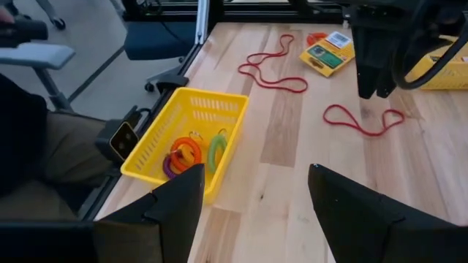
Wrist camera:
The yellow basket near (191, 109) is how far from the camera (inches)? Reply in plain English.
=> Measured from the camera, the yellow basket near (191, 109) is 14.5 inches away.
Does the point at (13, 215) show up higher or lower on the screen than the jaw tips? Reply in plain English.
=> The point at (13, 215) is lower in the frame.
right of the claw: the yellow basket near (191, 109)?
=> nope
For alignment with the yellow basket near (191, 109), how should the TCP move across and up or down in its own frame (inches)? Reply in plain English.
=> To line the gripper up with the yellow basket near (191, 109) in its own frame, it should move 3.1 inches left and 1.6 inches down.
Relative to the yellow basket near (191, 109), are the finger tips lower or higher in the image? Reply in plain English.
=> The finger tips are lower in the image.
